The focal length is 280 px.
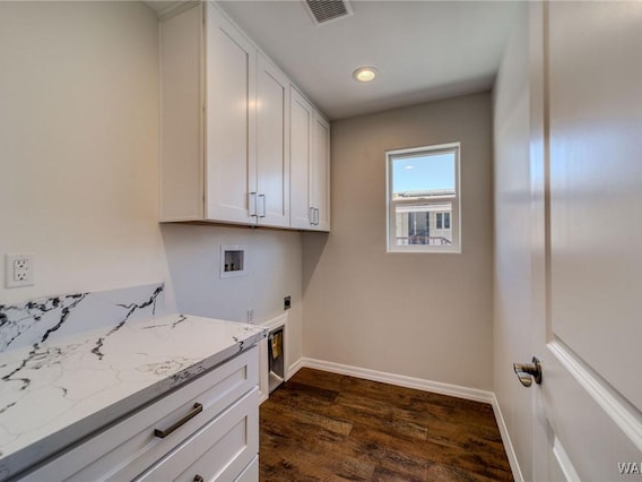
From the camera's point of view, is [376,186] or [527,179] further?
[376,186]

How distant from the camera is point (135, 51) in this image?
1347 mm

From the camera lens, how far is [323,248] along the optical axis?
107 inches

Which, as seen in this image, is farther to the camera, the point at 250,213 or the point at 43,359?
the point at 250,213

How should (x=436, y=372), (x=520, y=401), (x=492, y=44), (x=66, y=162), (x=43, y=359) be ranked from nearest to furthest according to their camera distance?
(x=43, y=359) → (x=66, y=162) → (x=520, y=401) → (x=492, y=44) → (x=436, y=372)

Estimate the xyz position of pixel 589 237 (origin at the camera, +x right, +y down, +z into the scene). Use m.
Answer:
(0.47, -0.01, 0.48)

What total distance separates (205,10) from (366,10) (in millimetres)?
793

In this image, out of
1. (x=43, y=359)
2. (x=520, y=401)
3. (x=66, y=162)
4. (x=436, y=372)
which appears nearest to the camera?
(x=43, y=359)

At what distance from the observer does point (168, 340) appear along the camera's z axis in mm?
1059

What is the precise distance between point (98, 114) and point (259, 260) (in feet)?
4.29

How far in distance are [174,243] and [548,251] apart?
5.26ft

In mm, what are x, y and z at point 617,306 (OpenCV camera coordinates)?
(438, 96, 409)

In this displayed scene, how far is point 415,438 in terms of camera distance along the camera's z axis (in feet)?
5.84

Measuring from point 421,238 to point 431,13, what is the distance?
1572 mm

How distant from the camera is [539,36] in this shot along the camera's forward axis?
0.72m

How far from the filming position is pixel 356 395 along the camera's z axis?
2267 mm

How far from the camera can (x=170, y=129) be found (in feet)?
4.64

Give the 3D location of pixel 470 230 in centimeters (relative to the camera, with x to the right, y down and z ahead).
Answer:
(120, -9, 222)

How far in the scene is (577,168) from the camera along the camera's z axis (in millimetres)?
522

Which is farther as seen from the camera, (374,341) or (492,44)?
(374,341)

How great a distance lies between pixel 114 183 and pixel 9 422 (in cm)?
98

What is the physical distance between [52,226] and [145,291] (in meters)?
0.45

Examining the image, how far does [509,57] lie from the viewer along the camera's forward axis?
1.57 m
